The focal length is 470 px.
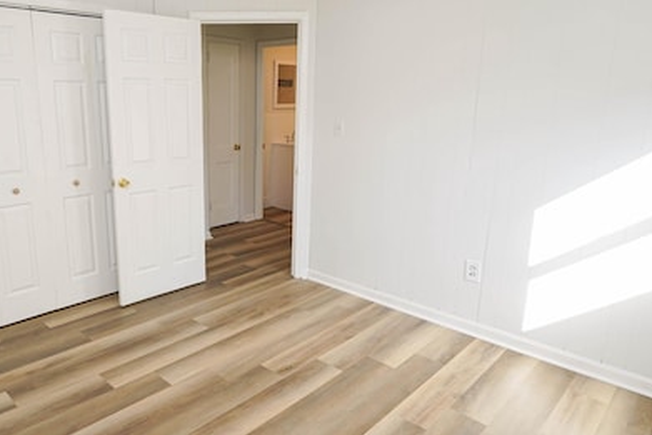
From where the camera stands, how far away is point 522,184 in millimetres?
2951

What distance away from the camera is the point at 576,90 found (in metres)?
2.71

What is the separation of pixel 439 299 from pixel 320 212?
1.11m

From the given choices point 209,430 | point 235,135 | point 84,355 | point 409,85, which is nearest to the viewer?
point 209,430

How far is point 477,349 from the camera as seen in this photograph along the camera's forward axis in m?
3.09

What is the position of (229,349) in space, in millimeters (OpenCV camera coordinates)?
(-595, 793, 2822)

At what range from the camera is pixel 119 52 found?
116 inches

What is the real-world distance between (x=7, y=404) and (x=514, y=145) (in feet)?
10.1

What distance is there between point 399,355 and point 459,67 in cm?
178

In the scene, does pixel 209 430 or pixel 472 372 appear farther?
pixel 472 372

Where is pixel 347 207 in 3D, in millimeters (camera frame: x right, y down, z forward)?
(144, -82, 3700)

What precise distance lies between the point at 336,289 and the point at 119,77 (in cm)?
226

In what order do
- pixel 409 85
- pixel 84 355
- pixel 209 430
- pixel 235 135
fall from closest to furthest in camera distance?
pixel 209 430
pixel 84 355
pixel 409 85
pixel 235 135

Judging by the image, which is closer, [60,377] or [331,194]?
[60,377]

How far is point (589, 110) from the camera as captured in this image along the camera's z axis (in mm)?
2689

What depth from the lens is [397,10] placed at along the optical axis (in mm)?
3198

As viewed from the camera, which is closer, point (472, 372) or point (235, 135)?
point (472, 372)

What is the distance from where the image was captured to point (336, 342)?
3020mm

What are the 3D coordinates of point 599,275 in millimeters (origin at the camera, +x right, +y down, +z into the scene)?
(1436, 307, 2812)

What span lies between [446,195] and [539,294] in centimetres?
78

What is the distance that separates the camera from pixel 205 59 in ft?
16.2

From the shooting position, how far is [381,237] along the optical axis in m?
3.56

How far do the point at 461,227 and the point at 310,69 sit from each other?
5.30ft
